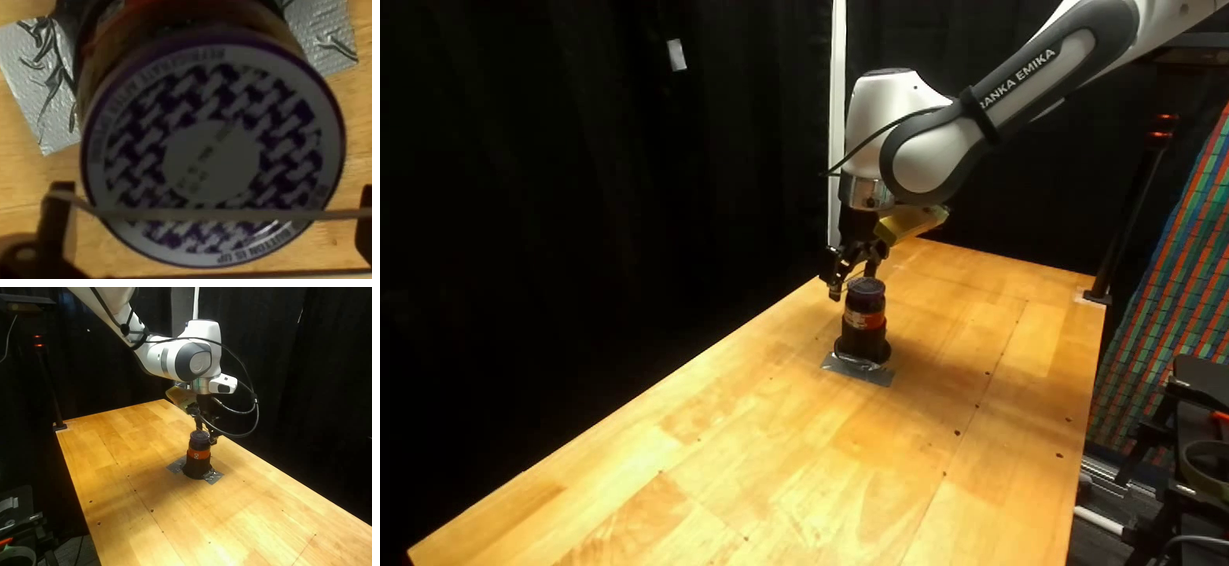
Q1. Given 30 inches, is the point at column 17, row 211 nearer the camera than that? (Y/N)
A1. Y

Q2. Estimate the distance between the camera and the point at column 207, row 53.
A2. ~5.1 inches

Q3. What is the depth separation between the elastic at column 218, row 213 and the point at column 27, row 89, the farther of the two?
A3. ~4.4 inches

Q4. how far is the point at column 207, row 53 from the point at column 27, row 89 in real life
A4. ~6.0 inches

